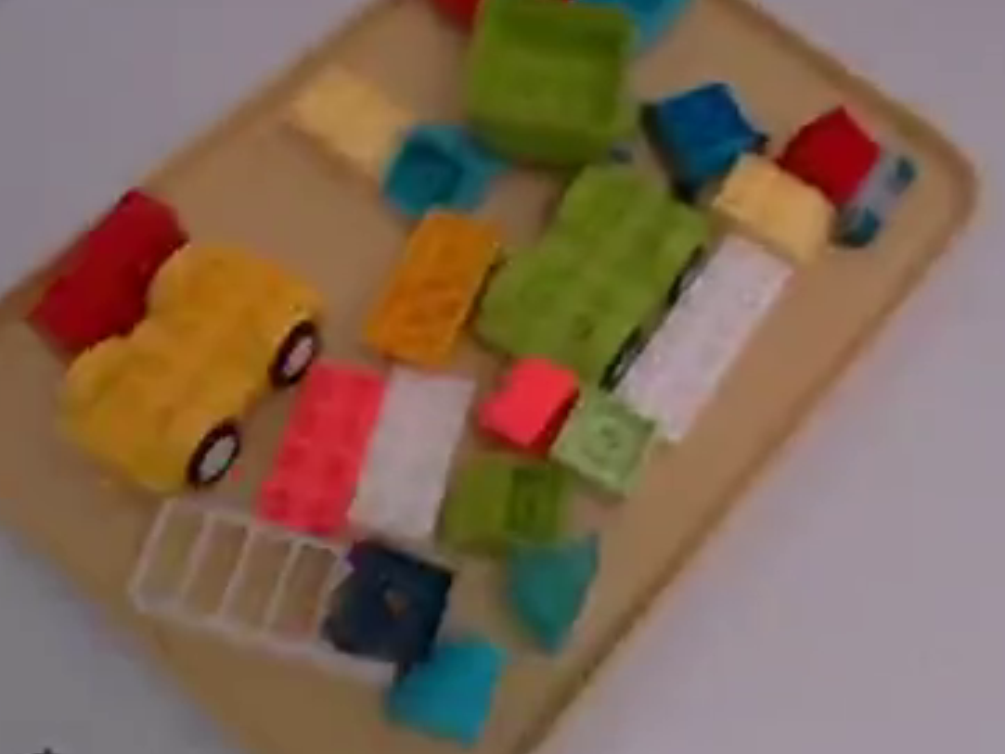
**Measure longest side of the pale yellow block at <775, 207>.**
around 50 mm

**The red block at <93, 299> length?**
around 65 mm

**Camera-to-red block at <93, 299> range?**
around 396 mm

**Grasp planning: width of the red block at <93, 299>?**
around 34 mm

